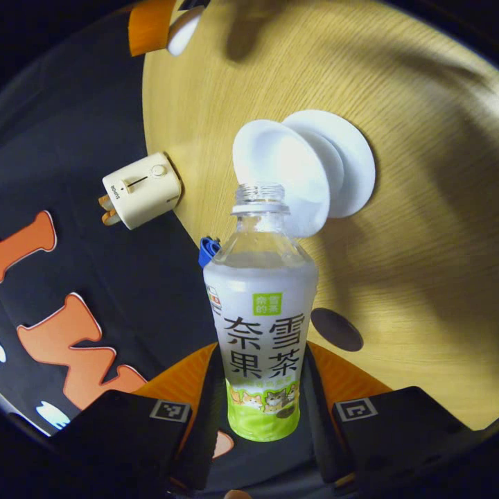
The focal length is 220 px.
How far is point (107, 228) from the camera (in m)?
0.560
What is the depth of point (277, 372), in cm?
10.3
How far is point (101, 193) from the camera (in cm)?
57.0
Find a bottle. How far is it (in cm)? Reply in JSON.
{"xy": [260, 272], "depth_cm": 9.3}
